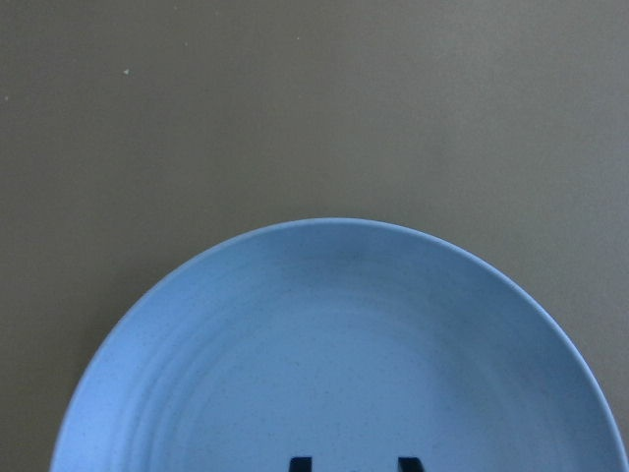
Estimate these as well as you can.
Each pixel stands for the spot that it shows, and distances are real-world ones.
point (542, 299) ↔ point (292, 267) distance ... 118 mm
point (559, 380) camera depth ... 185 mm
distance camera to point (552, 289) ... 213 mm
range to point (253, 336) ... 207 mm
